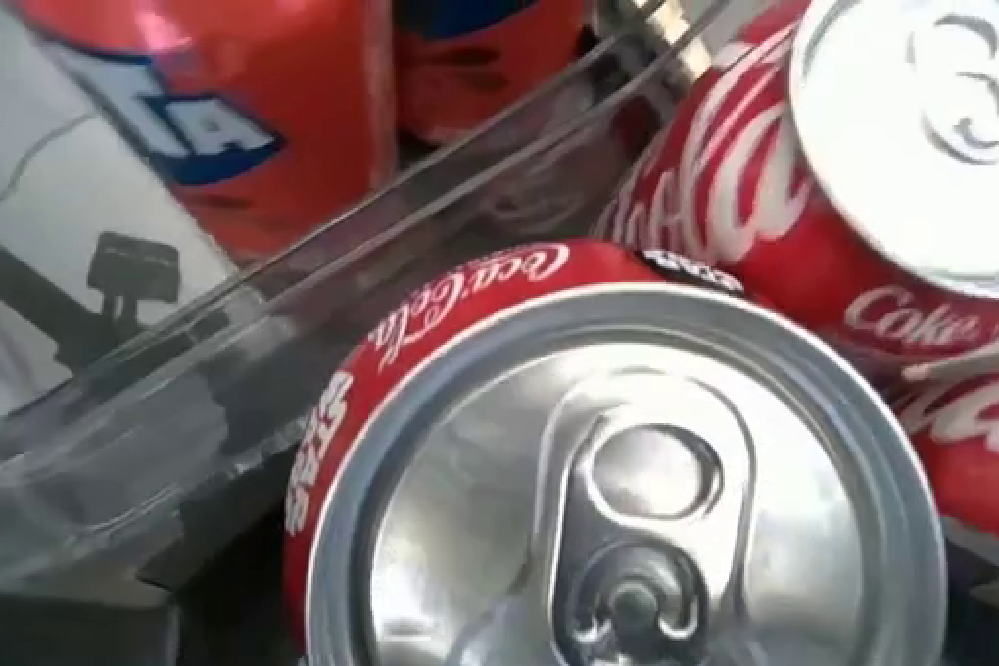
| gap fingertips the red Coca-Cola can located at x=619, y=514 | 47 millimetres. |
